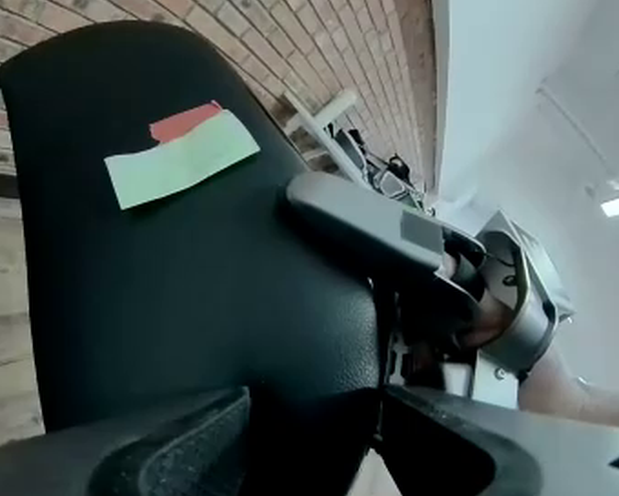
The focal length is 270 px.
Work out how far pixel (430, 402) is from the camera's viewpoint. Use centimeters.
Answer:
Depth: 7.1cm.
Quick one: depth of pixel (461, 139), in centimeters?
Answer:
Pixel (461, 139) sits about 206.6cm away.
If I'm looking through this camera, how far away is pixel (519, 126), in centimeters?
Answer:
Close to 260.3cm.
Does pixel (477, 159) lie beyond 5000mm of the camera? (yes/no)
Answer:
no
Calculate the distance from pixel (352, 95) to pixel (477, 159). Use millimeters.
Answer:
They're about 2716mm apart.
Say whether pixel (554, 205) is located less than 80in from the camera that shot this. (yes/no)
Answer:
no
